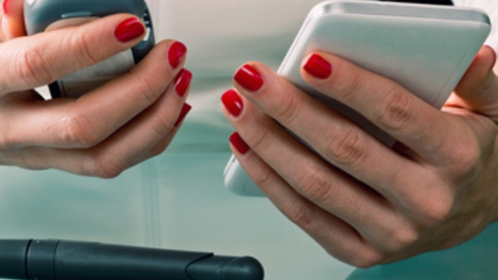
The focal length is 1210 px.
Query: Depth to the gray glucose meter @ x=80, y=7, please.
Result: The gray glucose meter @ x=80, y=7 sits about 17.9 in away.
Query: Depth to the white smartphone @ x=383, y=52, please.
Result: The white smartphone @ x=383, y=52 sits about 17.5 in away.
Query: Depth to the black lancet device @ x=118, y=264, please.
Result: The black lancet device @ x=118, y=264 sits about 18.5 in away.
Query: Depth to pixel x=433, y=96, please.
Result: Pixel x=433, y=96 sits about 18.4 in away.
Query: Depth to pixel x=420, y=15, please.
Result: Pixel x=420, y=15 sits about 17.0 in away.
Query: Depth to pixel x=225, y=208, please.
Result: Pixel x=225, y=208 sits about 21.9 in away.
